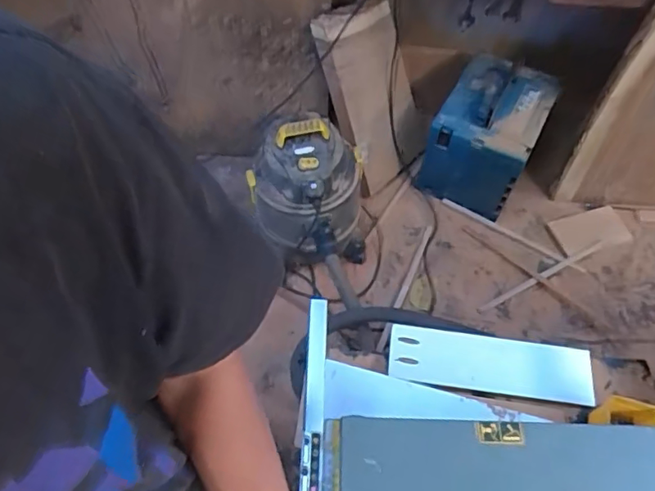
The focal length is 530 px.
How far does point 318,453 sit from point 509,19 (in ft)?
4.72

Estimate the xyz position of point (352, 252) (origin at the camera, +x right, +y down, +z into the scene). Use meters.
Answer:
(0.082, 0.023, 1.754)

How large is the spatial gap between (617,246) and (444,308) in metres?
0.67

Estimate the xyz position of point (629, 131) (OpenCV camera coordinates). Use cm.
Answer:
(99.0, -37.5, 175.1)

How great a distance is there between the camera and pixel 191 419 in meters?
0.46

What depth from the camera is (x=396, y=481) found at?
0.59 meters

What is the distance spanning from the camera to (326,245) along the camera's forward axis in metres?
1.45

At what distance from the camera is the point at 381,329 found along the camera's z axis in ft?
5.30

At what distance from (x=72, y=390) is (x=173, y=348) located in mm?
98

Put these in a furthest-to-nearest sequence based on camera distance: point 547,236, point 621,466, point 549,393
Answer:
point 547,236 > point 549,393 > point 621,466

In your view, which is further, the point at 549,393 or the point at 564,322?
the point at 564,322

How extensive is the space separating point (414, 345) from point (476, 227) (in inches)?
38.31

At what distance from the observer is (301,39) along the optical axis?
65.07 inches

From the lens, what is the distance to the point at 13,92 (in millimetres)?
208

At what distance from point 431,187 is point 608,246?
633mm

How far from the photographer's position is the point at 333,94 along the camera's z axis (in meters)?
1.68

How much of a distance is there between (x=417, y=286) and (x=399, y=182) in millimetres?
406

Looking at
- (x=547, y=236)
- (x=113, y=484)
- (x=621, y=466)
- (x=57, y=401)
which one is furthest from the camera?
(x=547, y=236)

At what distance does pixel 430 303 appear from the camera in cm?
172.1

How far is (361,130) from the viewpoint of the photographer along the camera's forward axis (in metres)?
1.77

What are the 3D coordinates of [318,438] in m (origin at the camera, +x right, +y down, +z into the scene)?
(-0.011, 0.224, 0.620)

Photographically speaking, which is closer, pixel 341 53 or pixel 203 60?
pixel 341 53

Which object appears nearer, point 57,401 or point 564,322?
point 57,401
